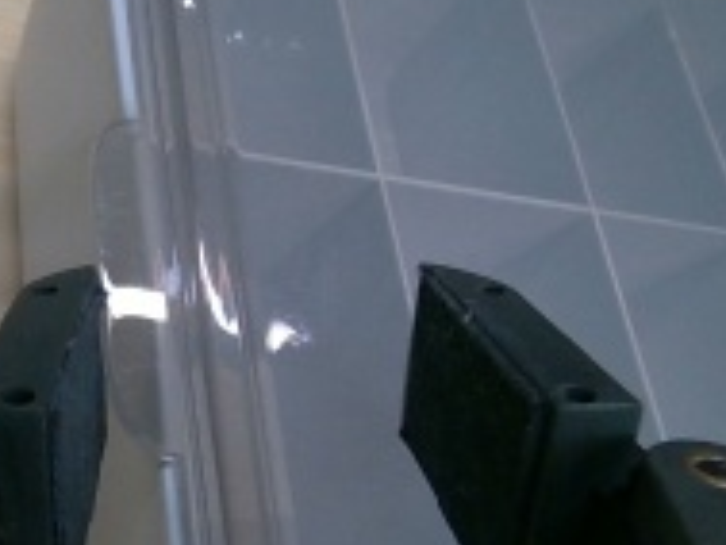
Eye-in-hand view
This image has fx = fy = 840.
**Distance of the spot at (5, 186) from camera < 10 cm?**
Nope.

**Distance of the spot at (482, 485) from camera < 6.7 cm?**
Nope.

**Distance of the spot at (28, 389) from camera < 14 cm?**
Yep.

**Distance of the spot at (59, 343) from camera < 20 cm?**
Yep.

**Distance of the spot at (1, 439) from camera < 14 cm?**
Yep.

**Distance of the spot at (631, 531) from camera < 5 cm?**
Nope.

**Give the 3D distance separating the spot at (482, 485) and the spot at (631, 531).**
1.5 cm.

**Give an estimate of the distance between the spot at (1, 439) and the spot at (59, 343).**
1.4 cm.

